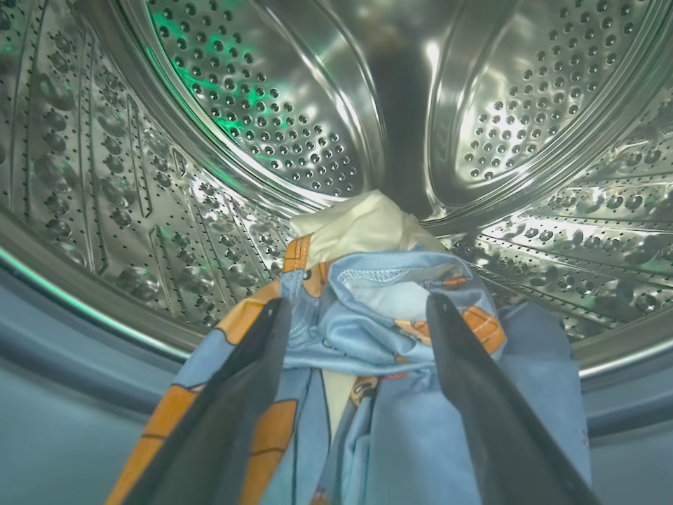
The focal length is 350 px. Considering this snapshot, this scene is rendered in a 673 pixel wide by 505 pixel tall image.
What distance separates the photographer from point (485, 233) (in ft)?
1.101

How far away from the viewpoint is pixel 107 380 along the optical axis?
0.504 ft

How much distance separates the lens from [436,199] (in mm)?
352

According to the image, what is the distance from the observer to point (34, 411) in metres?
0.129

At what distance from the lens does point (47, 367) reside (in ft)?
0.461

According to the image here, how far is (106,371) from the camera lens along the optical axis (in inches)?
6.08

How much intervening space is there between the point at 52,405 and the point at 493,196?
34.4 cm

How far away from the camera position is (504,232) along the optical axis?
1.052ft

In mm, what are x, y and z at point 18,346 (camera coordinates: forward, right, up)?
(136, -121, -36)

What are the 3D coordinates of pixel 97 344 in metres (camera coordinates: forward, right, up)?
(0.158, -0.105, -0.040)

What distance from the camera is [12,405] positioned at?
0.126 meters

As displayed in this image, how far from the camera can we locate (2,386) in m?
0.126

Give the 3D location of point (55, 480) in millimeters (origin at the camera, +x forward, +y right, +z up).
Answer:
(120, -95, -77)
